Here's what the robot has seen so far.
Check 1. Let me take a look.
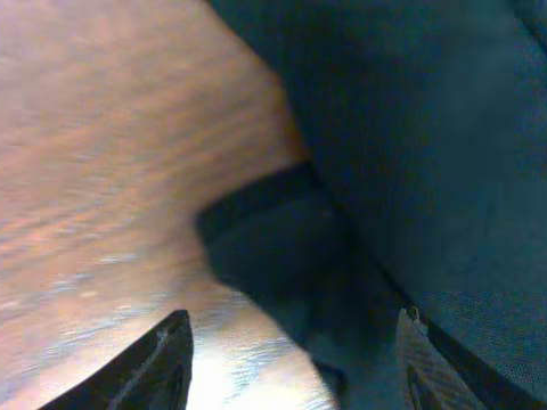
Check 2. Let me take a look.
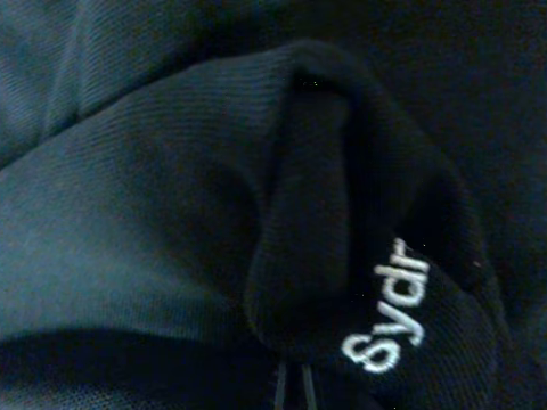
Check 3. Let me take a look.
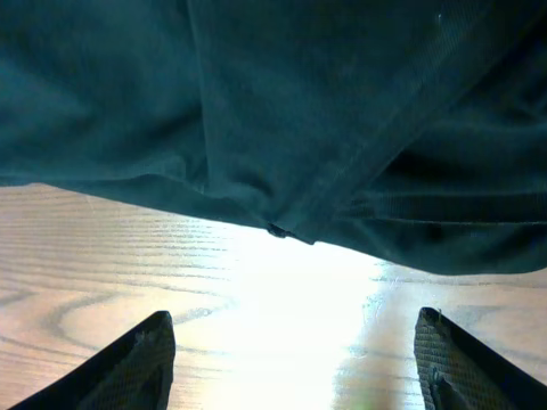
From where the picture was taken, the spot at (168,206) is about 21.8 cm away.
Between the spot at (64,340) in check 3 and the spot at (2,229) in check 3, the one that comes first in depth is the spot at (2,229) in check 3.
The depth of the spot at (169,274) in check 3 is 26.8 cm.
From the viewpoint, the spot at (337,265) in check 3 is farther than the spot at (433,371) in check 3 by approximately 14.9 cm.
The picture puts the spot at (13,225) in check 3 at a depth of 28.3 cm.
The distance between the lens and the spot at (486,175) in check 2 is 8.6 cm.
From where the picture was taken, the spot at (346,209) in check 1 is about 14.0 cm away.
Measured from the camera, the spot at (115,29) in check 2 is 9.6 cm away.
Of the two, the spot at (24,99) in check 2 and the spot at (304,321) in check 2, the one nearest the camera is the spot at (304,321) in check 2.
